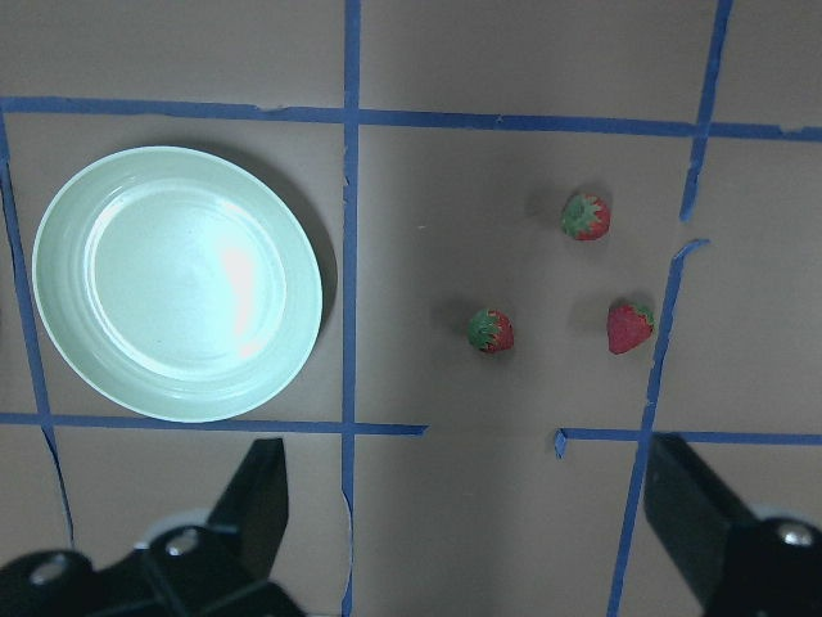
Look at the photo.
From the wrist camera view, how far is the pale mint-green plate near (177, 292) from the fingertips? Roughly 33.4 centimeters.
